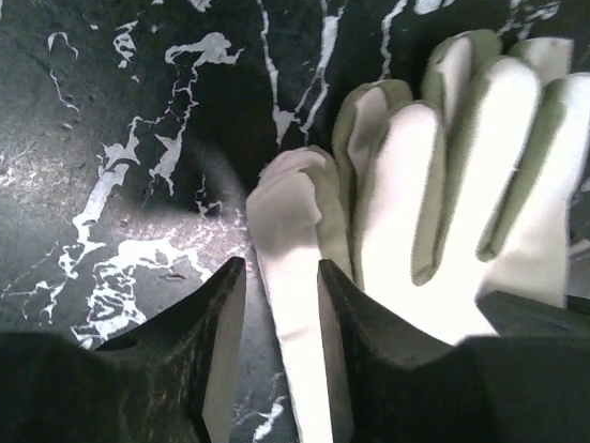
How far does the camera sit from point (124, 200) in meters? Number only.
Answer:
0.146
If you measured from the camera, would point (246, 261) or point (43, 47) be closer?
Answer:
point (43, 47)
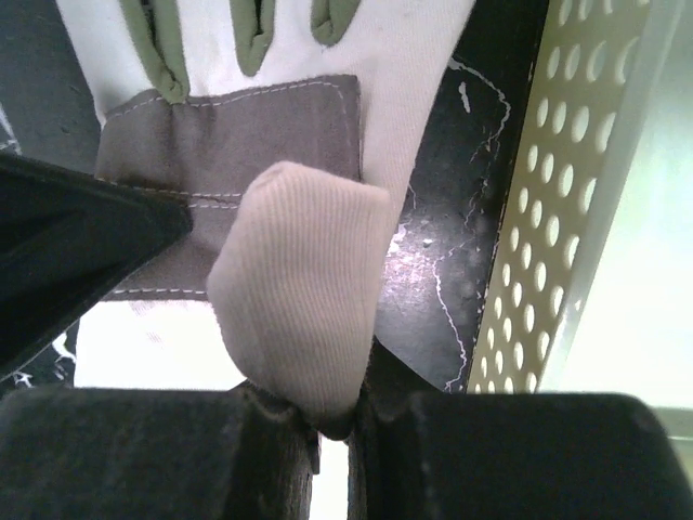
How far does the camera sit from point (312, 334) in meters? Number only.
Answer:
0.071
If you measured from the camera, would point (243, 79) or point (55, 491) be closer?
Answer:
point (55, 491)
